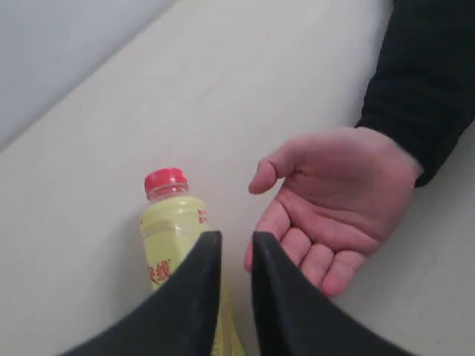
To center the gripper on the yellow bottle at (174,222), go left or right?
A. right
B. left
B
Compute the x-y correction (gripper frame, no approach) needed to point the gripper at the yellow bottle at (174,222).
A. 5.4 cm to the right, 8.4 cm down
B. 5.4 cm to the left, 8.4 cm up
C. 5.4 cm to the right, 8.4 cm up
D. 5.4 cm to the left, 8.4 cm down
D
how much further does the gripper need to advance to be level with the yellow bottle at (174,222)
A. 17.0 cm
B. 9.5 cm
A
